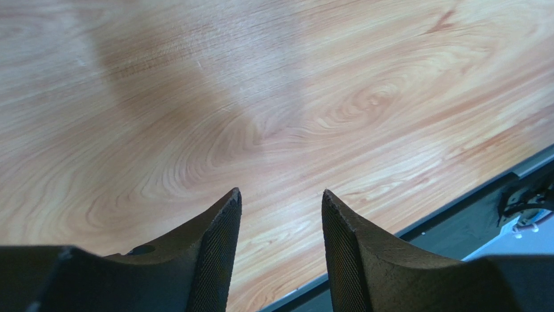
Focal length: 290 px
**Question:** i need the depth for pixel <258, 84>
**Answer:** Roughly 15.7 centimeters.

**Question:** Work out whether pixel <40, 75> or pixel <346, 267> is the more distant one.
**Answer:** Pixel <40, 75>.

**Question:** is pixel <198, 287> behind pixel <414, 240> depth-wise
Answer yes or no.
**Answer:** No.

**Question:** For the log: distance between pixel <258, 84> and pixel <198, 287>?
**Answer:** Roughly 11.1 centimeters.

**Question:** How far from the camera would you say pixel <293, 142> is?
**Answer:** Roughly 18.5 centimeters.

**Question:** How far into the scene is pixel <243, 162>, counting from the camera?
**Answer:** Roughly 17.7 centimeters.

